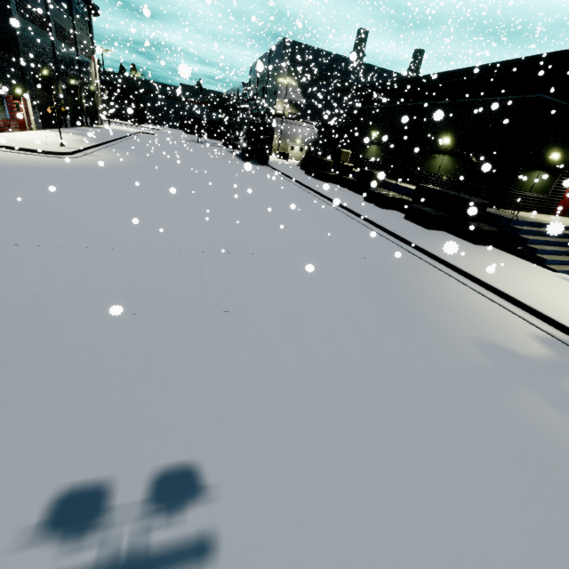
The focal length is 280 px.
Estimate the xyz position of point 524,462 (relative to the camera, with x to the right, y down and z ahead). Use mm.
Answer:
(3076, 2288, 3652)

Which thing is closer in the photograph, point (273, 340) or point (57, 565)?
point (57, 565)

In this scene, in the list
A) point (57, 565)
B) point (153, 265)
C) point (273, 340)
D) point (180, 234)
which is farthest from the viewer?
point (180, 234)

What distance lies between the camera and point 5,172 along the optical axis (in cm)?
1198

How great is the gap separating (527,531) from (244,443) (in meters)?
3.07

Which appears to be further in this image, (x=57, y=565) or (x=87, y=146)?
(x=87, y=146)

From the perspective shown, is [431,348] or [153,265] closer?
[431,348]

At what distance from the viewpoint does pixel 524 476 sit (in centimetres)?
348

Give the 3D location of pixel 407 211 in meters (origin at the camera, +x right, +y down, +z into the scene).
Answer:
(6.78, -4.04, 15.66)

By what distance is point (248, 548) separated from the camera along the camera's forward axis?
2.46m

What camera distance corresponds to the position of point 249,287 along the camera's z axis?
6.55m

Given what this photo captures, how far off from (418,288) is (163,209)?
9.43 metres

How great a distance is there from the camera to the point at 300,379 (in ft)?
14.0

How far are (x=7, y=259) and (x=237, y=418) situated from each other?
6140 mm

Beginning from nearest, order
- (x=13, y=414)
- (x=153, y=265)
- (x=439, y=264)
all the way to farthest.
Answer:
(x=13, y=414) < (x=153, y=265) < (x=439, y=264)

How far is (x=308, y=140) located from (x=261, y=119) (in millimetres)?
10447

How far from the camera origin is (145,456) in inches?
117

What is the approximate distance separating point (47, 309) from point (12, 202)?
6945mm

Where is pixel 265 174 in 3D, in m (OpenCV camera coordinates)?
(-1.70, -9.76, 25.28)

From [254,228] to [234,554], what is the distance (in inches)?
367

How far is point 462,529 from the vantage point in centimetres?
285

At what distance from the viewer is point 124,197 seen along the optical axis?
37.6 ft

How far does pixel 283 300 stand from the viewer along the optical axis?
6.30 metres
